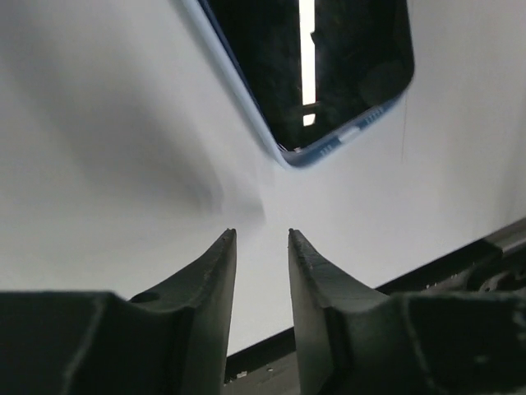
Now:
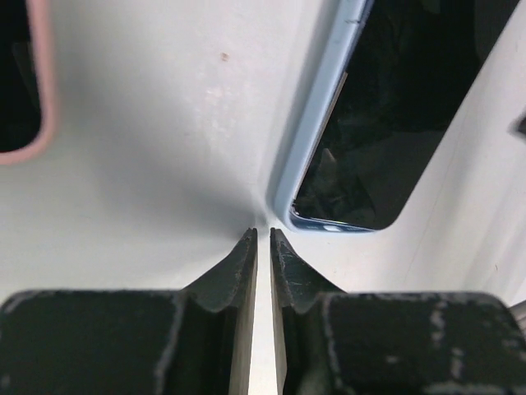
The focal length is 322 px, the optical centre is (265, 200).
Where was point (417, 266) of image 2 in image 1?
[417, 135]
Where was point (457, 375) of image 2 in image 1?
on the gripper
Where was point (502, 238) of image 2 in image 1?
out of view
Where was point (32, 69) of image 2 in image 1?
out of view
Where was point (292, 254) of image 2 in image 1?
on the gripper
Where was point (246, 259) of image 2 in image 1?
on the gripper
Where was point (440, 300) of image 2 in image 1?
on the gripper
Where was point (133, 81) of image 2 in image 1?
out of view
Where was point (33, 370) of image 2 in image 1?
on the gripper
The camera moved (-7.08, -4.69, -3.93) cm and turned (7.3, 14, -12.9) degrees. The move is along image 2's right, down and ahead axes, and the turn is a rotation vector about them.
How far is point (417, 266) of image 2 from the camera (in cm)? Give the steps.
In image 1: (417, 135)
Lens distortion: small
With the camera's turn undone = (417, 135) rotated by (-7.3, -14, 12.9) degrees = (334, 204)
Shift in x = 334 - 417 = -83 px
Pixels from centre = 334 - 265 = 69 px
Depth = (focal length * move right - pixels from centre * move ahead) / shift = (322 * (-7.08) - 69 * (-3.93)) / (-83) = (-2279.76 - (-271.17)) / (-83) = -2008.59 / (-83) = 24.2 cm
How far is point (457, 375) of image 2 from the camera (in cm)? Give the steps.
In image 1: it moves with the camera, so can't triangulate
Estimated depth ~ 2.9 cm
